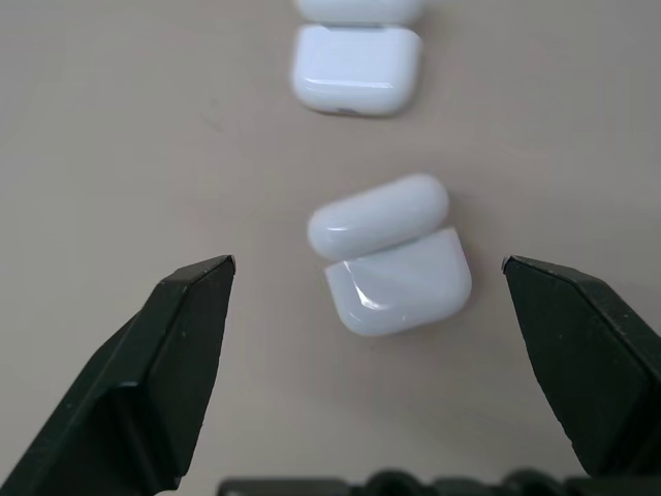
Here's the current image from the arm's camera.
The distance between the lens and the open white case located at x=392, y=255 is 5.1 inches.
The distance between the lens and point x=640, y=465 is 2.4 inches.
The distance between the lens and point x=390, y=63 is 5.6 inches.
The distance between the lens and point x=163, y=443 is 2.5 inches.
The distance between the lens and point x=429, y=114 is 6.0 inches.
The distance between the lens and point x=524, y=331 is 3.6 inches.
